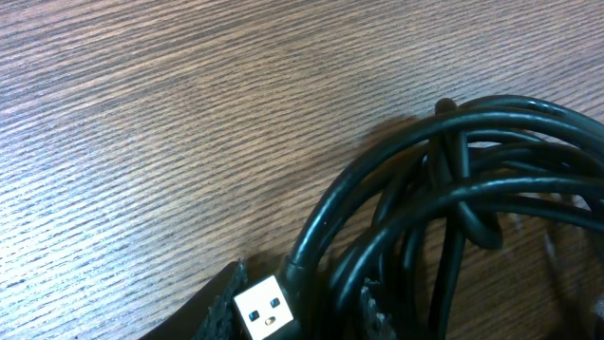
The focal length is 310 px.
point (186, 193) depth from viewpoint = 10.0 cm
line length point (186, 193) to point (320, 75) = 6.2 cm
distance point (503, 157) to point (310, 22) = 8.1 cm
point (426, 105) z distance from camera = 11.8 cm
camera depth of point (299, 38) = 11.3 cm
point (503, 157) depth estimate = 9.7 cm
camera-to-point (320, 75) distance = 11.2 cm
